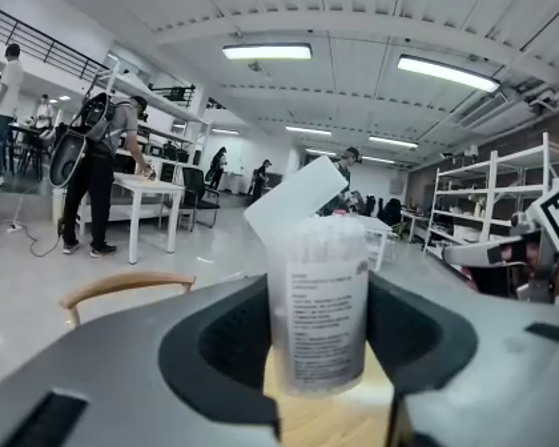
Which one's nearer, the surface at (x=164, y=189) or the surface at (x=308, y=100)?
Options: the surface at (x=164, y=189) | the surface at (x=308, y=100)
the surface at (x=164, y=189)
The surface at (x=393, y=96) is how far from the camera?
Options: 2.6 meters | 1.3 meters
2.6 meters
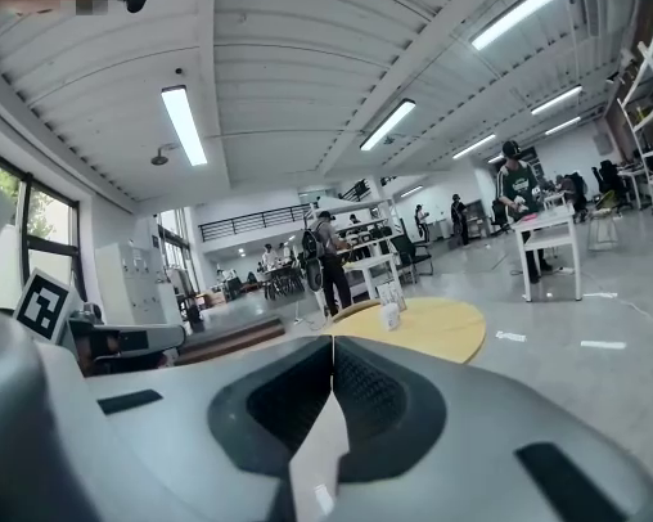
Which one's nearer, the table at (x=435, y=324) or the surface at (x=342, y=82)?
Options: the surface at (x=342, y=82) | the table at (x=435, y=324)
the table at (x=435, y=324)
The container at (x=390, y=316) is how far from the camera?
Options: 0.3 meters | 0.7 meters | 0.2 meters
0.7 meters
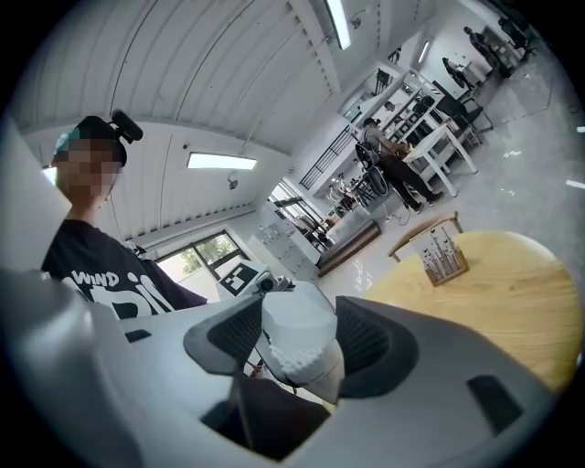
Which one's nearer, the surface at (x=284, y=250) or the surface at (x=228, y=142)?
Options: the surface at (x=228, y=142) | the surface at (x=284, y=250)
the surface at (x=228, y=142)
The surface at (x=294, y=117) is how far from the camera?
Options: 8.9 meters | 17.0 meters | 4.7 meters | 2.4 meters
2.4 meters
